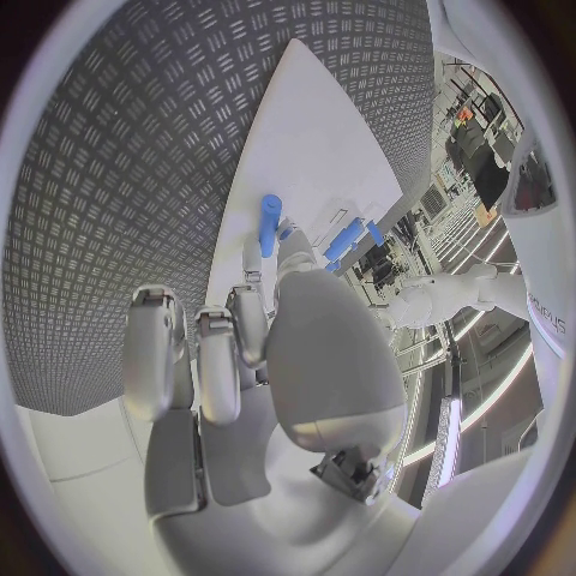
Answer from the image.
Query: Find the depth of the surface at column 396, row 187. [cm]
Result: 24.1 cm
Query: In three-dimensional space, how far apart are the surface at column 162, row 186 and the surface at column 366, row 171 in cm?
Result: 18.4 cm
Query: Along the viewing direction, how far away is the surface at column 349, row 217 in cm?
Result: 18.4 cm
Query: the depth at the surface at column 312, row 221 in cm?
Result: 16.9 cm
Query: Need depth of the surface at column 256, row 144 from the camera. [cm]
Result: 7.3 cm
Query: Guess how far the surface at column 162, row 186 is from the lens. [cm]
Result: 6.2 cm
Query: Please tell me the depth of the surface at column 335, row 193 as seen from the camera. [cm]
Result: 15.1 cm
